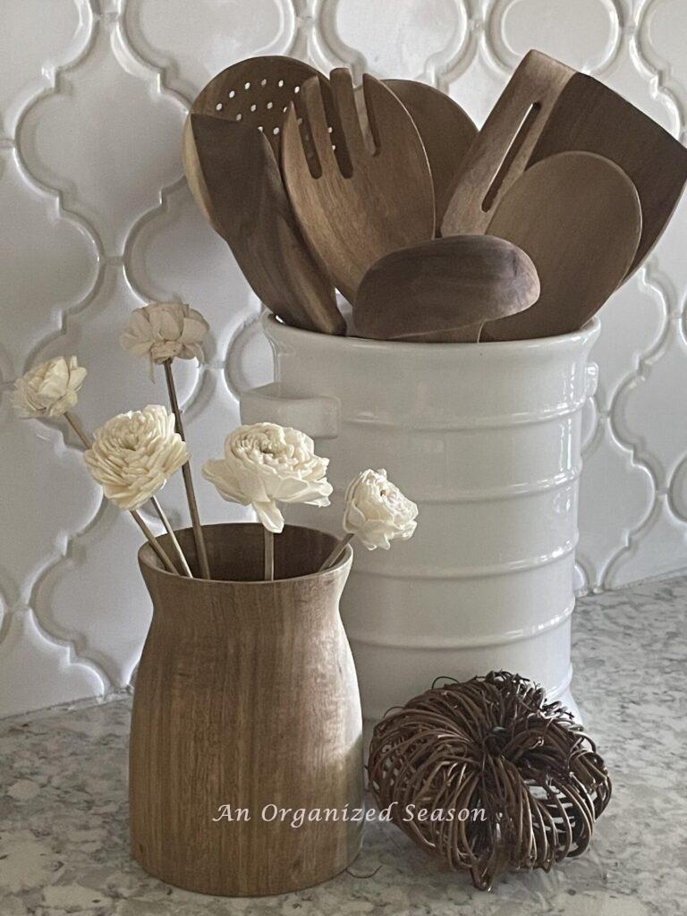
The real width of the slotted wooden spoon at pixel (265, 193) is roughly 2.2 inches.
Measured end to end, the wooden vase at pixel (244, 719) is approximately 6.2 inches.
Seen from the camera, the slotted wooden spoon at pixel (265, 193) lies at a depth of 34.4 inches.
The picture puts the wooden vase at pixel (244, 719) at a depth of 32.0 inches.
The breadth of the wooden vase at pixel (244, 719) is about 3.8 inches.
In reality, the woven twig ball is 4.1 inches wide.
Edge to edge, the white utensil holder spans 5.3 inches.
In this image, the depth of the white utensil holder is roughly 34.5 inches.
